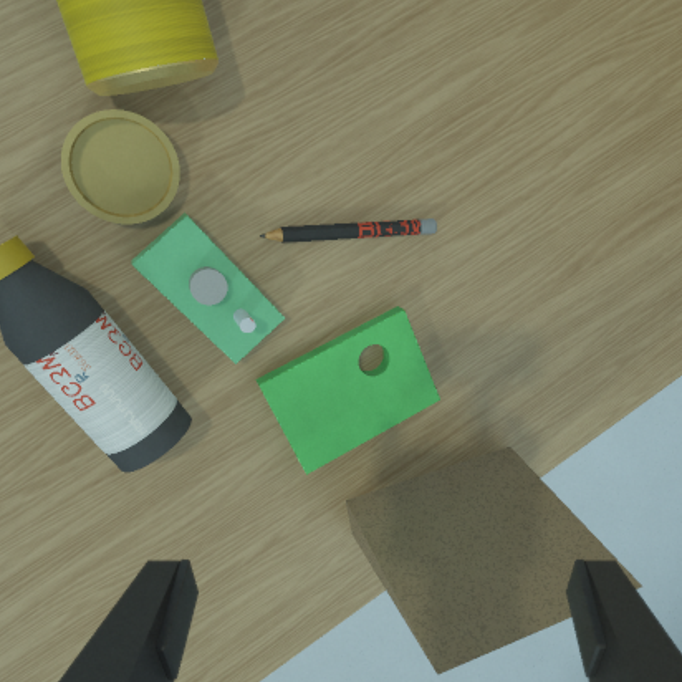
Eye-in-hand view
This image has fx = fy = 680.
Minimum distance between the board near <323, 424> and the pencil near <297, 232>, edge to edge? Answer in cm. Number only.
4.8
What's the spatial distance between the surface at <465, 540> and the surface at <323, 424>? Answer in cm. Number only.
12.4
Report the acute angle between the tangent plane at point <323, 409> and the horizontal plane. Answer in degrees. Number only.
0
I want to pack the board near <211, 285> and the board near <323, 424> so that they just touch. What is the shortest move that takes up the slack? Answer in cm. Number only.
2.2
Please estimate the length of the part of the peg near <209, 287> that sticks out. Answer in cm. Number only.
1.0
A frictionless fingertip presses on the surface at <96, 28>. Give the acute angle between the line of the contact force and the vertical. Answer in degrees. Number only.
39
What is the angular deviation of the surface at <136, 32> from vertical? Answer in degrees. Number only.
82
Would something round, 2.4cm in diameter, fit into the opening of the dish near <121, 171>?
yes
